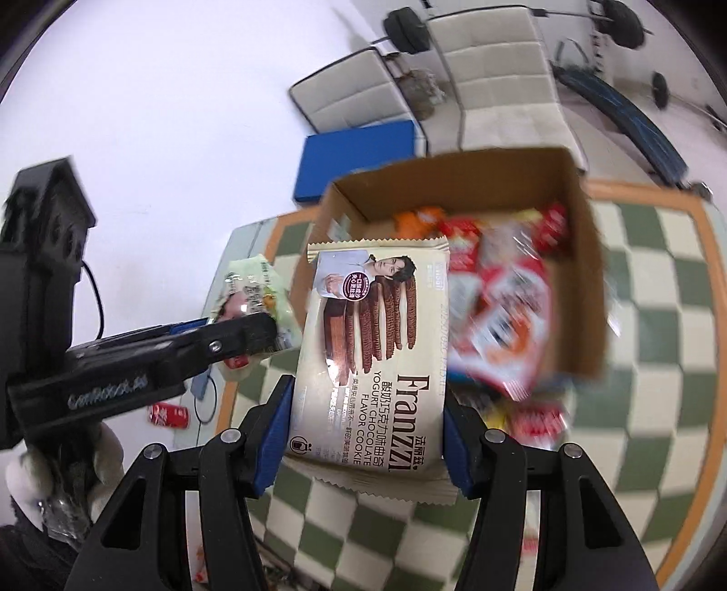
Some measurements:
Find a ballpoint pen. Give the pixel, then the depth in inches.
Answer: I can't see the ballpoint pen here.
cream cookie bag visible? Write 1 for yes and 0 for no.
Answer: 1
